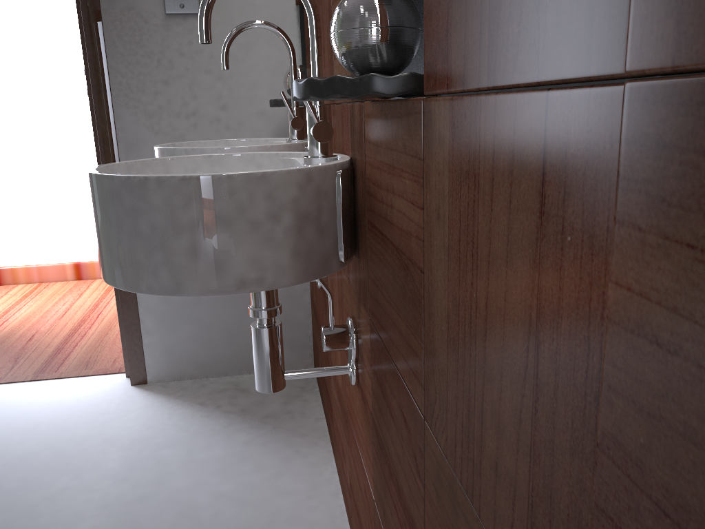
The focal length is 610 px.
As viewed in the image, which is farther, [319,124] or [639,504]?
[319,124]

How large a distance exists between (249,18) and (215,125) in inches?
14.1

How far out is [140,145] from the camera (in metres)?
2.01

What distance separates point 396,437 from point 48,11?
3.40 m

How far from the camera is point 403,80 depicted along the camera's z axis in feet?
1.95

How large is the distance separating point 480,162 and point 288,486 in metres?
1.36

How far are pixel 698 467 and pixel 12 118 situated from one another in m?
3.84

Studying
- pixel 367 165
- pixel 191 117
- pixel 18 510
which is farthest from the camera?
pixel 191 117

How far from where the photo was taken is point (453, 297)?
1.63 ft

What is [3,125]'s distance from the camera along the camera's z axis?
11.1 ft

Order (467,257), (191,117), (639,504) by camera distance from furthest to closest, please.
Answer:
(191,117), (467,257), (639,504)

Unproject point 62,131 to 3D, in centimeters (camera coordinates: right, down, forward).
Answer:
(-163, -74, 343)

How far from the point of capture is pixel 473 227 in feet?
1.44

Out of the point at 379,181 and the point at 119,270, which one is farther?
the point at 119,270

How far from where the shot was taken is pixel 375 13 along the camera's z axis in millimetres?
634

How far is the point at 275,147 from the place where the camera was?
144 cm

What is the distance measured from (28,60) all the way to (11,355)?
1.73 meters

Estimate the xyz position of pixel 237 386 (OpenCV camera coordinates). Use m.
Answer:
(-0.41, 0.43, 2.17)

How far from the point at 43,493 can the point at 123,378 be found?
70 centimetres

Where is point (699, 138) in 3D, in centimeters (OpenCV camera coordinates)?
(11, -4, 20)

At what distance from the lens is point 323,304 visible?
1.67m

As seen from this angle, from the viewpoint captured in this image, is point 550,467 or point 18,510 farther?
point 18,510

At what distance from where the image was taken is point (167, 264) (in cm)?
83
